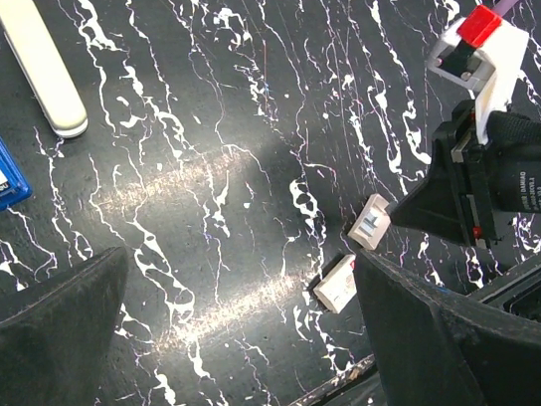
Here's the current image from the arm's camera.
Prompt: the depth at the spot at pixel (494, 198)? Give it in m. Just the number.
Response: 0.279

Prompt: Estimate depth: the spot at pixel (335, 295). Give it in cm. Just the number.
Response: 38.7

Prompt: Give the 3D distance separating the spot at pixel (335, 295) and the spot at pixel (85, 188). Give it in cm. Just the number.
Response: 25.4

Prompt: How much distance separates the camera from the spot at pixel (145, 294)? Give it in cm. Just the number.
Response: 33.5

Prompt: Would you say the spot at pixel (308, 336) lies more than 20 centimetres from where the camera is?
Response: Yes

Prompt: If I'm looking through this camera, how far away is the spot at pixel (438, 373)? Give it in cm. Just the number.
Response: 8.6

